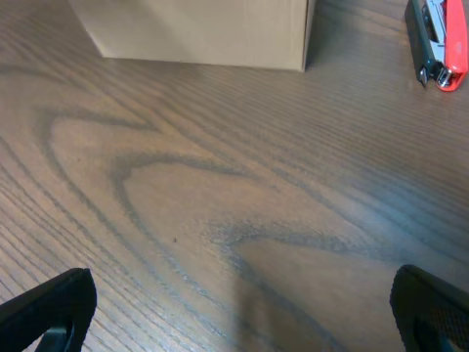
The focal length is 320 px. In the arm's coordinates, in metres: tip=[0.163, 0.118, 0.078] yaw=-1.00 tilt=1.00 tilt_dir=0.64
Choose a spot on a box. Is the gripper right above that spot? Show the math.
Box: pixel (219, 32)
Where the gripper would land: (257, 328)
Error right in the image ≈ -0.022 m
Error up in the image ≈ 0.203 m
Image right, in the arm's axes = (cos(yaw), sin(yaw)) = (cos(-1.00), sin(-1.00)) = (0.540, -0.841)
Image up, in the arm's axes = (-sin(yaw), cos(yaw)) = (0.841, 0.540)
Move = error right * image right + error up * image up = -0.022 * (0.540, -0.841) + 0.203 * (0.841, 0.540) = (0.159, 0.128) m
Goal = tip + move = (0.163, 0.118) + (0.159, 0.128) = (0.322, 0.246) m
Length of the move = sqrt(0.159^2 + 0.128^2) = 0.204 m
Lined up (within 0.02 m)? 0.204 >= 0.02, so no
